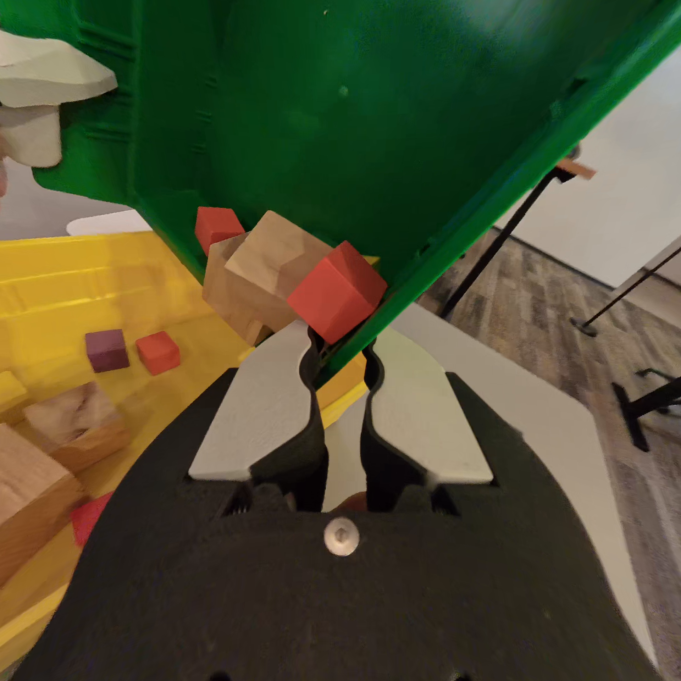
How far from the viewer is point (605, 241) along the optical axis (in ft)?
11.272

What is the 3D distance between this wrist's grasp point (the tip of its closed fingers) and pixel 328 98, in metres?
0.113

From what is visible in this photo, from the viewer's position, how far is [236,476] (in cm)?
6.2

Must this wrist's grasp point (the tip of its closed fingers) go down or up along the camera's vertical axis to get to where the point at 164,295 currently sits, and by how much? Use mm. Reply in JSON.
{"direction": "up", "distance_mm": 33}

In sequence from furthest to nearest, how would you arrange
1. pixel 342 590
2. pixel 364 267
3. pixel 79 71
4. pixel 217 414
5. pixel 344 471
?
pixel 344 471
pixel 79 71
pixel 364 267
pixel 217 414
pixel 342 590

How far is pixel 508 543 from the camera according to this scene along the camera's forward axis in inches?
2.04

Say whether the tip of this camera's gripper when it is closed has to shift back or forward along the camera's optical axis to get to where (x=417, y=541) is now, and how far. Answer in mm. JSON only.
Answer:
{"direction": "back", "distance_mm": 95}

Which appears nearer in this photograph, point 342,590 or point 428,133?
point 342,590

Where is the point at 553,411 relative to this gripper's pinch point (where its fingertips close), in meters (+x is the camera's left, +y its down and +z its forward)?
(-0.313, 0.114, 0.278)

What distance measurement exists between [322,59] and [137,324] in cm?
26.0

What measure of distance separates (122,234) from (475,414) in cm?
26.9

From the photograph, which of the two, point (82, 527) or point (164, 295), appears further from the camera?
point (164, 295)

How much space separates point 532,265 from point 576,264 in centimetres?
86.9

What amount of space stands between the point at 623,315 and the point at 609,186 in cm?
144.5

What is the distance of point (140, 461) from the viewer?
0.065 meters

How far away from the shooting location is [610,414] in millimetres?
1746

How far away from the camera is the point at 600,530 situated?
1.002ft

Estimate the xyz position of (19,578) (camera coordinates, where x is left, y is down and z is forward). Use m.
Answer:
(0.178, 0.132, 0.159)

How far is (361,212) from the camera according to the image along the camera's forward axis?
0.152m

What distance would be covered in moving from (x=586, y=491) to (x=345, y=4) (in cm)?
48.3

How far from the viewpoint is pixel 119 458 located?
0.693ft

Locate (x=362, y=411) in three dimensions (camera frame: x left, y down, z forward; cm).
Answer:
(-2.4, 7.8, 31.1)

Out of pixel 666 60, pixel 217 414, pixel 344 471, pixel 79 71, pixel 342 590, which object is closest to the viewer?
pixel 342 590

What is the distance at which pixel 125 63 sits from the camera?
156mm

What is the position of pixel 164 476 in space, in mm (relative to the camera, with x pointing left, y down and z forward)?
(38, 29, 62)

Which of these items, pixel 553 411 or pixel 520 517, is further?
pixel 553 411

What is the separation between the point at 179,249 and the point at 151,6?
4.71 inches
